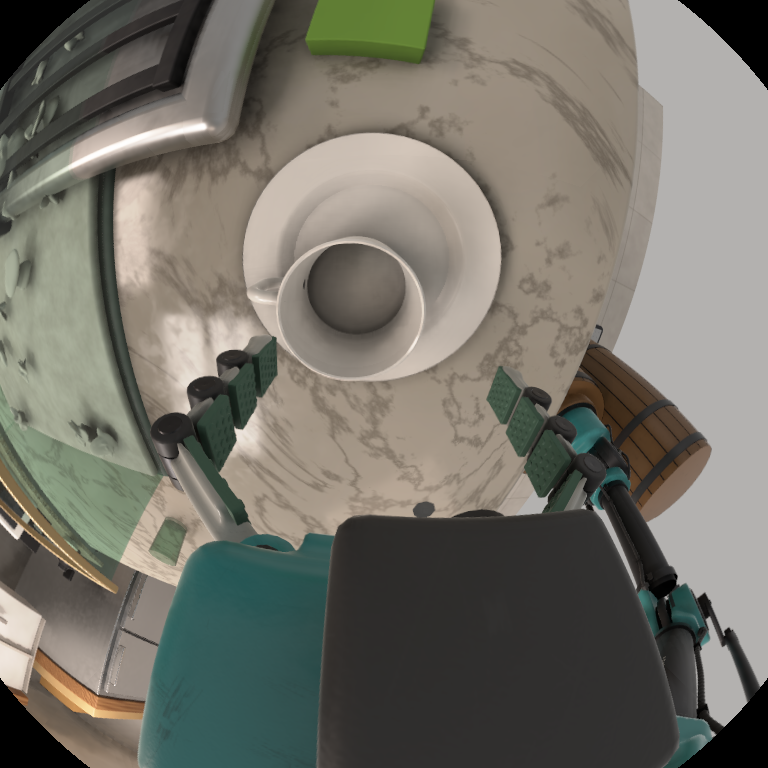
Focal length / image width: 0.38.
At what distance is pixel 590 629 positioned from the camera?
0.54 inches

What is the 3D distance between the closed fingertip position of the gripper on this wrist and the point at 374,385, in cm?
20.5

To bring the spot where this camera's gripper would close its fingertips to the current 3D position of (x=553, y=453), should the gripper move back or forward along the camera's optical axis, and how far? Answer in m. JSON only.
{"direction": "back", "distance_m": 0.054}

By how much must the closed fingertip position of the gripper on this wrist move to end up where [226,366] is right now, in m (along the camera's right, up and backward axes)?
(-0.067, -0.001, 0.042)

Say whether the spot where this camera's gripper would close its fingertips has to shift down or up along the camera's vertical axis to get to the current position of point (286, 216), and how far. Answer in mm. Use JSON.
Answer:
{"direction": "up", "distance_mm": 150}

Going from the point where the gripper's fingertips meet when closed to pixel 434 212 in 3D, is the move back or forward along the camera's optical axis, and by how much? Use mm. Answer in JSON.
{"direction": "forward", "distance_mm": 97}

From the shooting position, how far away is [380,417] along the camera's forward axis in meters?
0.38

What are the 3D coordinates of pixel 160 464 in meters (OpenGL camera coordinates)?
(-0.414, -0.149, -0.415)

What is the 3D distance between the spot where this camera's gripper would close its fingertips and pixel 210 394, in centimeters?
8.8

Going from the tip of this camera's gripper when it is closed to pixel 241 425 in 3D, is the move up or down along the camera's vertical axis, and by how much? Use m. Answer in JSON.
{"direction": "down", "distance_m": 0.024}

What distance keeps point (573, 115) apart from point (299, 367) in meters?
0.45

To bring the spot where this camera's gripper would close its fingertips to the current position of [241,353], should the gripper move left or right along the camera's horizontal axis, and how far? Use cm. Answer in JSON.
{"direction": "left", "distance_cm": 6.4}

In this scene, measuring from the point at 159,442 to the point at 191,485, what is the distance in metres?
0.02

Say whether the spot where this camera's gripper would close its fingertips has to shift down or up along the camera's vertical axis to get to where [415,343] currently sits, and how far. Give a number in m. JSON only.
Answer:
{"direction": "up", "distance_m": 0.023}

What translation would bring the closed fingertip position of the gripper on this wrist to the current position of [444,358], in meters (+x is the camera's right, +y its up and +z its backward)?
(0.064, 0.020, -0.166)

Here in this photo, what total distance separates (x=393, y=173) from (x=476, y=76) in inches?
6.20

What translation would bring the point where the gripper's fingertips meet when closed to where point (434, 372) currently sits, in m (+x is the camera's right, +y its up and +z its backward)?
(0.058, 0.006, -0.198)

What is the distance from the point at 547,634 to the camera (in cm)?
1.4

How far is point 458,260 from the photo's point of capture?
0.27m

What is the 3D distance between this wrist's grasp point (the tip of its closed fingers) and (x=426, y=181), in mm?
196
